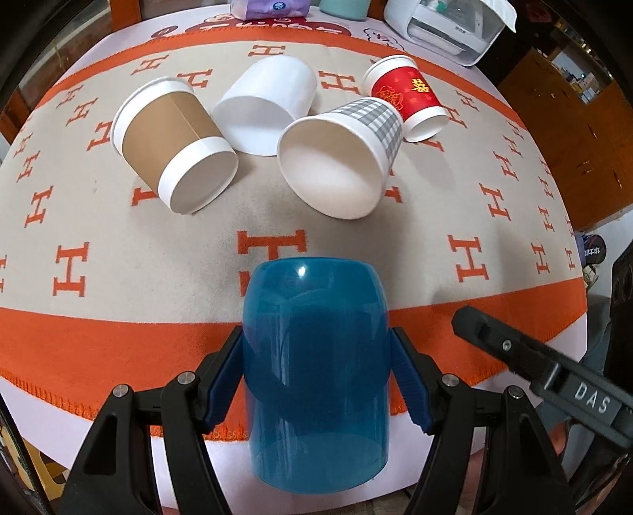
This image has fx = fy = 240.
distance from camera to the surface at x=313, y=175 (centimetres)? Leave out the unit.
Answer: 15.3
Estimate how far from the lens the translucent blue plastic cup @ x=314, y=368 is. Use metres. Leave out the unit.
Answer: 0.085
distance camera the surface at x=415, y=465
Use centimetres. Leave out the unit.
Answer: 13.5
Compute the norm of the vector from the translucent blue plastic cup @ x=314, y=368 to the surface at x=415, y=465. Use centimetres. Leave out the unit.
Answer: 15.4
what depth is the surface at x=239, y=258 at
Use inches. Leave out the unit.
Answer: 5.9
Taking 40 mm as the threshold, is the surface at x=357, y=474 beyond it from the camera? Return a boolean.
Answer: True
